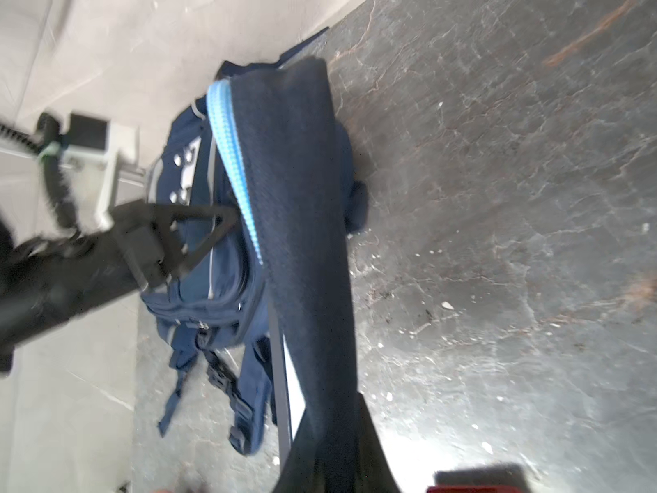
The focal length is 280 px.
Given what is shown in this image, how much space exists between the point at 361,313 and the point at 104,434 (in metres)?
0.756

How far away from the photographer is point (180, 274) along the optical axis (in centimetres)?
23.9

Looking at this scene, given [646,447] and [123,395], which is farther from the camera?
[123,395]

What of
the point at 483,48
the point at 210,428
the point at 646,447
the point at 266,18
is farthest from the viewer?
the point at 210,428

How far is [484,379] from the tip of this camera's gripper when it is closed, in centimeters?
18.3

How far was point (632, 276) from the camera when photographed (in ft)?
0.565

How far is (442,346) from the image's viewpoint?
24.1 centimetres

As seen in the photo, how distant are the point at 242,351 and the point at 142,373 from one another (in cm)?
36.6

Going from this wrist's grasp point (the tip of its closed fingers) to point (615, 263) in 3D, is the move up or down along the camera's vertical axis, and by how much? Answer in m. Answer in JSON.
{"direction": "up", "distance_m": 0.040}

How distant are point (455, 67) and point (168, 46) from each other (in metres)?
0.417

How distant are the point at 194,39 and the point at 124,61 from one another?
129 mm

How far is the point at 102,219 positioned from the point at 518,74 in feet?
1.147

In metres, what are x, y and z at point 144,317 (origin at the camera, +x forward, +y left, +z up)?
(0.643, 0.415, -0.150)

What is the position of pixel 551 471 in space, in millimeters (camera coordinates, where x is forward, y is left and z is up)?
(189, -158, -149)

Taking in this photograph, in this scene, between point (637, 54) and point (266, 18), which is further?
point (266, 18)

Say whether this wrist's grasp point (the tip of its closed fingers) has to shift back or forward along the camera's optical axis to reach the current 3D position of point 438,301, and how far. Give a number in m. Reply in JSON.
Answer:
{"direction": "forward", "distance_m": 0.152}

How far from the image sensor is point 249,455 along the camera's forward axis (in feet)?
1.250

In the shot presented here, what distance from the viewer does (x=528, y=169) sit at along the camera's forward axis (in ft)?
0.697

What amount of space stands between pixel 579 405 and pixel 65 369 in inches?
35.17

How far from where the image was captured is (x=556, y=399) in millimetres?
190

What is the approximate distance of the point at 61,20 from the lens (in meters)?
0.385

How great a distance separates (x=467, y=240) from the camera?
236 millimetres

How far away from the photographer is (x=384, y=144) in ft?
0.970

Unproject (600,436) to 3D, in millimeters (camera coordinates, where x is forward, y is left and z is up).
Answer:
(175, -180, -117)

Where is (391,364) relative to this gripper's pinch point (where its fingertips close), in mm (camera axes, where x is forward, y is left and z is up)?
(174, -60, -58)

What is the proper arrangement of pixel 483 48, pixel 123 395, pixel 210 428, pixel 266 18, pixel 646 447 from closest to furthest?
pixel 646 447 < pixel 483 48 < pixel 266 18 < pixel 210 428 < pixel 123 395

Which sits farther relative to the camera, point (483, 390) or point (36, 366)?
point (36, 366)
